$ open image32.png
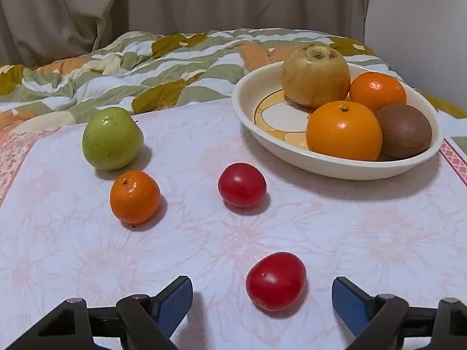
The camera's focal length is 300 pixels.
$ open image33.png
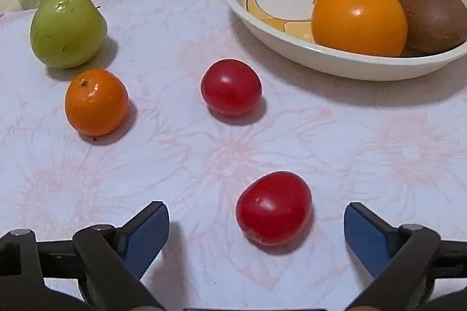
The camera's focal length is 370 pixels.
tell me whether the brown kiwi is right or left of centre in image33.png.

right

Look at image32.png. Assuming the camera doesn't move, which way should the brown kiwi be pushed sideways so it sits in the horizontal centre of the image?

left

